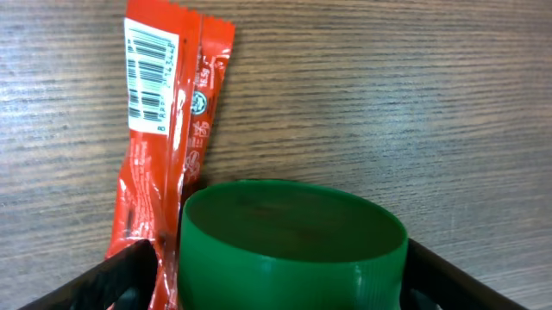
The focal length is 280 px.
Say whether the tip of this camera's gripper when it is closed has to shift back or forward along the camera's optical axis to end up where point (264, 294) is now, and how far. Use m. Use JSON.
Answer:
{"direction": "back", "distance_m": 0.033}

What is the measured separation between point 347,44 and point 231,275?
10.2cm

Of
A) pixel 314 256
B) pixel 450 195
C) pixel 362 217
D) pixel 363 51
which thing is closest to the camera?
pixel 314 256

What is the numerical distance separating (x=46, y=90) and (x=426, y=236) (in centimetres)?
18.1

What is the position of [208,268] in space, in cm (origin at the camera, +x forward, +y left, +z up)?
(6.9, 1.7, -2.8)

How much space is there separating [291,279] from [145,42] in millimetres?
88

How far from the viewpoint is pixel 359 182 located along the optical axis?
13.3 cm

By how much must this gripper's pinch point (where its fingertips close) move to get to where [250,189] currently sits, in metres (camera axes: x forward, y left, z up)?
(0.012, 0.009, 0.021)

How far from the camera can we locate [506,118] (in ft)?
0.49

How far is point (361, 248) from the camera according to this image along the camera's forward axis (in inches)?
2.83

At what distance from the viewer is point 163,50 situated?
9.6 cm

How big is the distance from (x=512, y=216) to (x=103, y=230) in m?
0.21

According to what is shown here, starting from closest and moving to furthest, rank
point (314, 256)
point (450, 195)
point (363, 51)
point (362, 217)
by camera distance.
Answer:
point (314, 256) < point (362, 217) < point (363, 51) < point (450, 195)

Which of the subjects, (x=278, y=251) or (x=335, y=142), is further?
(x=335, y=142)

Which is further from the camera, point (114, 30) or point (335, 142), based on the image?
point (335, 142)

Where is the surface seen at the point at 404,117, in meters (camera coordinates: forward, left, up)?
(0.133, -0.060, 0.018)

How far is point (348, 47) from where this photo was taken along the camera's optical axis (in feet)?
0.39

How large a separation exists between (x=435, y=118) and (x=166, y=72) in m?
0.12

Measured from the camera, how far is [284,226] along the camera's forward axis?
0.258 feet

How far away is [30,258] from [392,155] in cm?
15.5

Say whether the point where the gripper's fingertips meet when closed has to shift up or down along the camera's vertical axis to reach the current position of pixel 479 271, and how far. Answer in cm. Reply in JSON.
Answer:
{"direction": "down", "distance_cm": 3.5}

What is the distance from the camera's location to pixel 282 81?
11.5cm

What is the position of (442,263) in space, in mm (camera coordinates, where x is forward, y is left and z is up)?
(73, -44, -29)

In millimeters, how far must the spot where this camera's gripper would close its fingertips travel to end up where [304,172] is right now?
41

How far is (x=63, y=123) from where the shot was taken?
9.8cm

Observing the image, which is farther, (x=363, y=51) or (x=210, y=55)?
(x=363, y=51)

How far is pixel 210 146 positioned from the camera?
112mm
